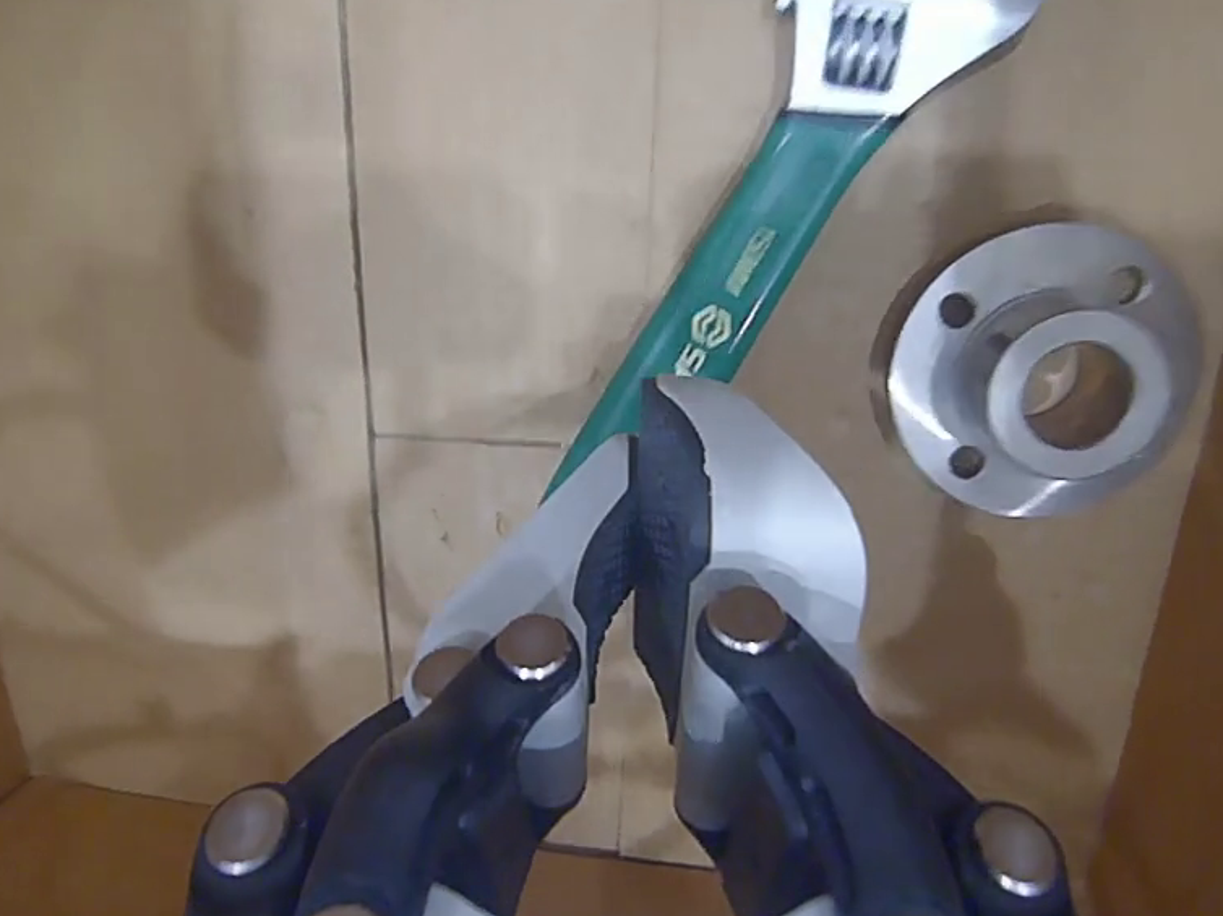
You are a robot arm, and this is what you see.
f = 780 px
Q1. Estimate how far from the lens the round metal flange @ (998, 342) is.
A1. It's 13.5 cm away.

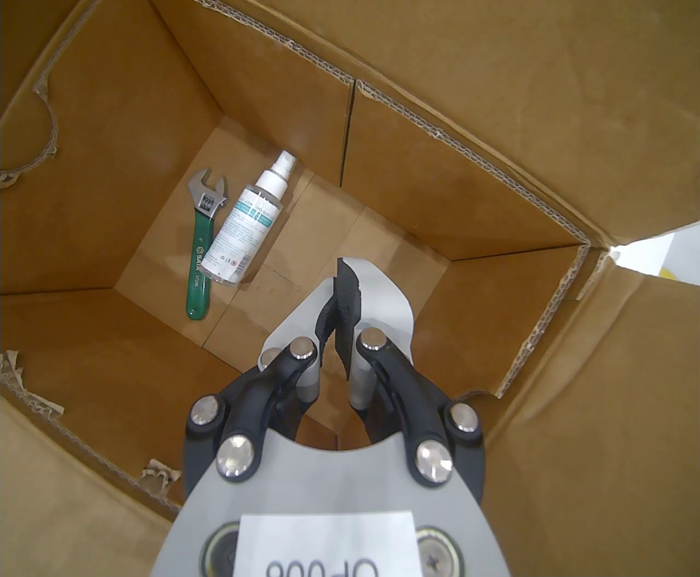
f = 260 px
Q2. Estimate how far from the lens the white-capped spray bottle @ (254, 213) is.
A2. It's 23.7 cm away.

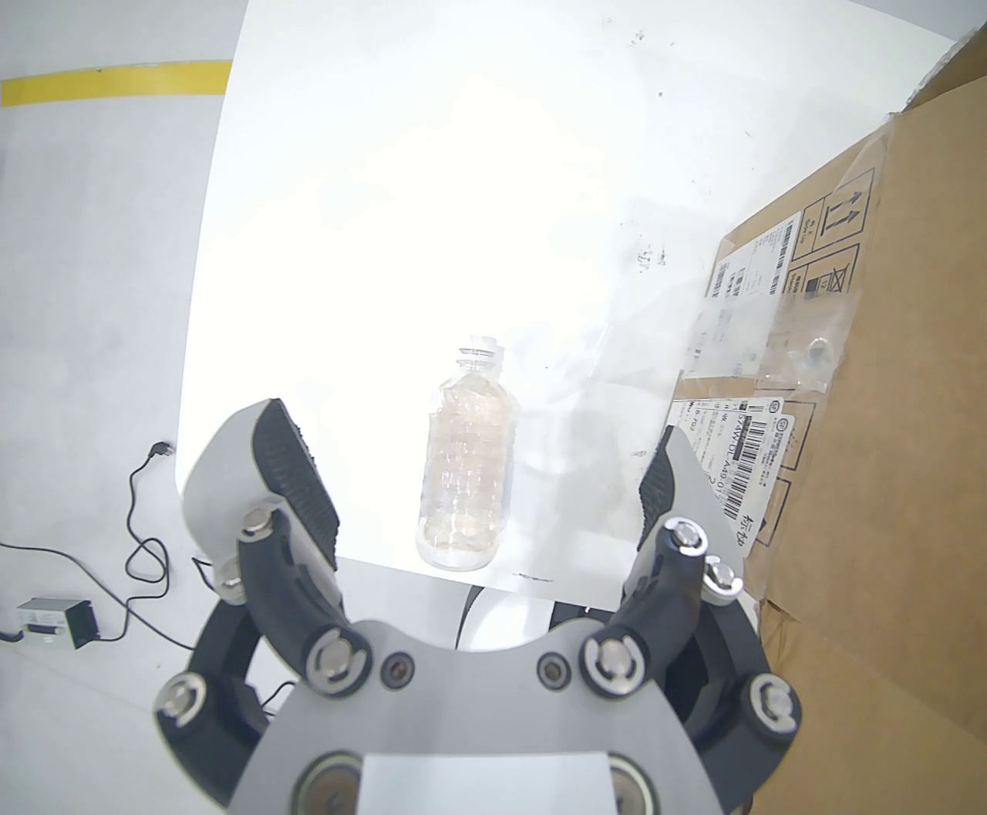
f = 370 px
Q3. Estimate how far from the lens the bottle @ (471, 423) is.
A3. It's 25.1 cm away.

